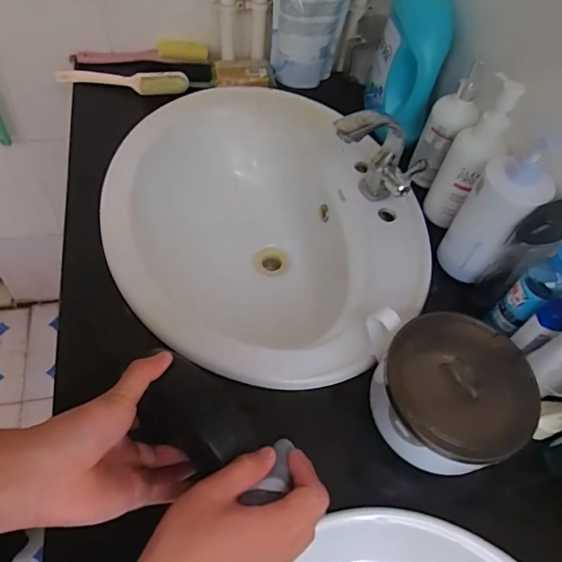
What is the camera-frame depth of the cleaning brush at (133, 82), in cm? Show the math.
Edge pixels: (57, 81), (189, 84)
Physical size across the view ~ 22.2 cm
Apparent size = sqrt((189 - 57)**2 + (84 - 81)**2) = 132 px
Focal length ~ 490 px
Distance = focal length * physical size / apparent size = 490 * 22.2 / 132 = 82.4 cm
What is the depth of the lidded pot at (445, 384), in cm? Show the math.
Edge pixels: (369, 393), (540, 393)
Physical size across the view ~ 17.9 cm
Apparent size = 540 - 369 = 171 px
Distance = focal length * physical size / apparent size = 490 * 17.9 / 171 = 51.3 cm
